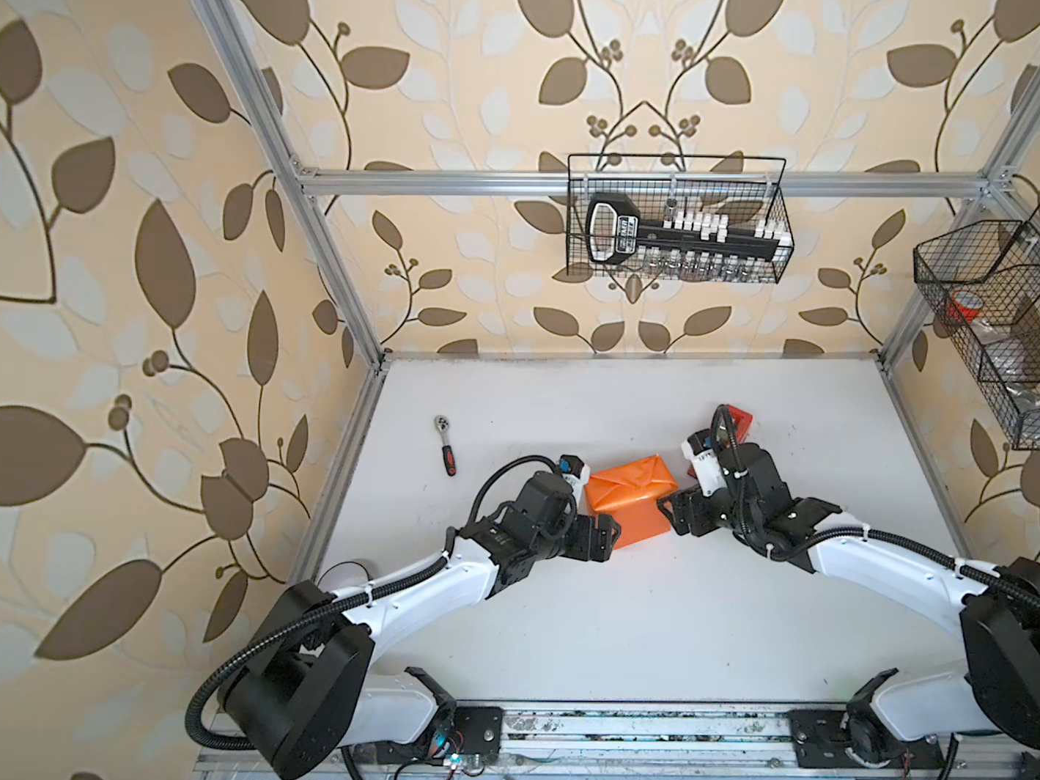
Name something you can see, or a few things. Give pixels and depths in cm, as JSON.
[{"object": "black socket set holder", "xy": [614, 229], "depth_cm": 85.2}, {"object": "red handled ratchet wrench", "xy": [442, 424], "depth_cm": 108.8}, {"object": "red cap plastic bottle", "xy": [1009, 352], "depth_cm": 80.3}]
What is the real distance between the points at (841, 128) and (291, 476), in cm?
110.7
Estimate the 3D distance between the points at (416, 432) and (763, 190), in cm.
79.8
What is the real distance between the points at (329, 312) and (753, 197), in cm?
85.5
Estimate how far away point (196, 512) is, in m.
0.74
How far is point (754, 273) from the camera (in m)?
0.90
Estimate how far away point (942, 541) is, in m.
0.95
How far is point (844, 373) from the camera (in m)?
1.19
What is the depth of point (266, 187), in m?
0.89
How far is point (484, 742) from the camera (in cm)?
74.6
